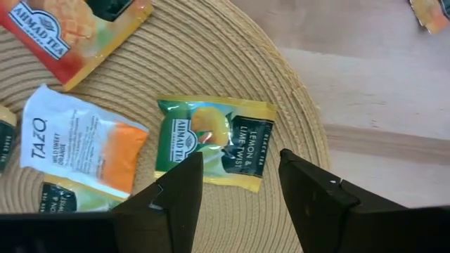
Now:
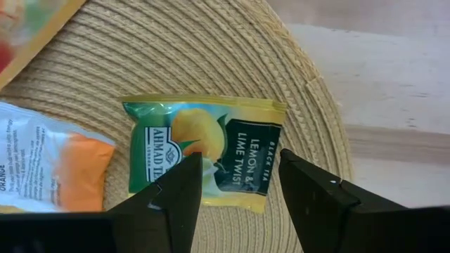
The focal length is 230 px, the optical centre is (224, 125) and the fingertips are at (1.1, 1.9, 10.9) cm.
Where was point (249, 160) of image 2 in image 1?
[248, 148]
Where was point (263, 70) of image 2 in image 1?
[260, 80]
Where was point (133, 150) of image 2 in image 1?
[162, 136]
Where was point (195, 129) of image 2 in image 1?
[209, 122]
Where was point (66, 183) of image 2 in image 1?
[109, 159]
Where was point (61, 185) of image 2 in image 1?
[105, 161]
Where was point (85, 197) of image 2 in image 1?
[122, 173]
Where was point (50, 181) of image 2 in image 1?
[97, 158]
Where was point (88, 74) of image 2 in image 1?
[133, 79]
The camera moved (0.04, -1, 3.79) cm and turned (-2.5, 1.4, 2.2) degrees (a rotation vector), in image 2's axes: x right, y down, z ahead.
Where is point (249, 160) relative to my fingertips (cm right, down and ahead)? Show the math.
In image 1: (248, 148)
Lens distortion: small
With the camera's turn undone = (248, 148) rotated by (2.5, -1.4, -2.2) degrees = (243, 137)
Disparity in y = 137 - 160 = -23 px
Pixels from centre = 137 - 125 = 12 px
Depth = (focal length * move down - pixels from centre * move ahead) / disparity = (230 * (-1) - 12 * 3.79) / (-23) = (-230 - 45.48) / (-23) = -275.48 / (-23) = 12.0 cm
Right of the camera = (x - centre x) * depth / focal length = (249 - 224) * 12.0 / 230 = 1.3 cm
Down from the camera = (y - centre y) * depth / focal length = (160 - 125) * 12.0 / 230 = 1.8 cm
Offset = (right, down, depth) - fingertips = (1.3, 1.8, 12.0) - (1.1, 1.9, 10.9) = (0.2, -0.1, 1.1) cm
Would the fingertips close on that exact spot? maybe
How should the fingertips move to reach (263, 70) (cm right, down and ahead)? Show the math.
In image 1: (260, 80)
Lens distortion: small
With the camera's turn undone = (260, 80) rotated by (2.5, -1.4, -2.2) degrees = (253, 68)
Disparity in x = 253 - 263 = -10 px
Pixels from centre = 253 - 224 = 29 px
Depth = (focal length * move right - pixels from centre * move ahead) / disparity = (230 * 0.04 - 29 * 3.79) / (-10) = (9.2 - 109.91) / (-10) = -100.71 / (-10) = 10.1 cm
Right of the camera = (x - centre x) * depth / focal length = (263 - 224) * 10.1 / 230 = 1.7 cm
Down from the camera = (y - centre y) * depth / focal length = (70 - 125) * 10.1 / 230 = -2.4 cm
Offset = (right, down, depth) - fingertips = (1.7, -2.4, 10.1) - (1.1, 1.9, 10.9) = (0.6, -4.3, -0.8) cm
Would the fingertips close on that exact spot? no
